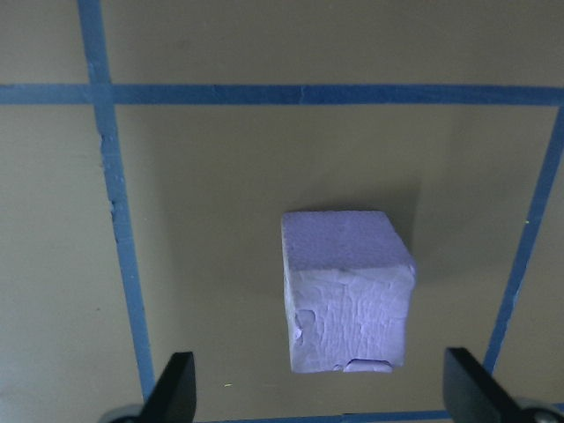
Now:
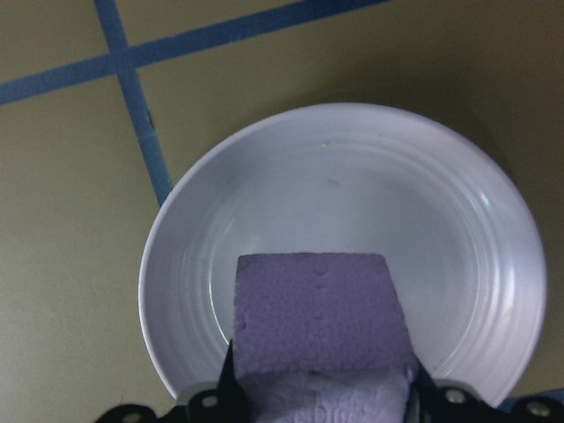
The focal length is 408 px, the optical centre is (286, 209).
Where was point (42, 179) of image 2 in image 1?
out of view
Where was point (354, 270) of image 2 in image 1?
moved
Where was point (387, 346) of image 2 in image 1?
moved
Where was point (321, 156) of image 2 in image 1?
out of view
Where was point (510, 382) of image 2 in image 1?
out of view
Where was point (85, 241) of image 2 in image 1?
out of view
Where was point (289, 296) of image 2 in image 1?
moved
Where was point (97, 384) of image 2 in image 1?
out of view
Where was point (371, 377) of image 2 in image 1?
moved
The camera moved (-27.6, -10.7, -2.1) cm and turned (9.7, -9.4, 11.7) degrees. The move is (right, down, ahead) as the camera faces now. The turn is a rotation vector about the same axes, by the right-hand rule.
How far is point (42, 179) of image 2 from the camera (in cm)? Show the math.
Match in image 1: out of view, so can't triangulate
Estimated depth ≈ 21.7 cm
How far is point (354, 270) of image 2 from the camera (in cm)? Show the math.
Match in image 1: it moved, so can't triangulate
Estimated depth ≈ 14.2 cm
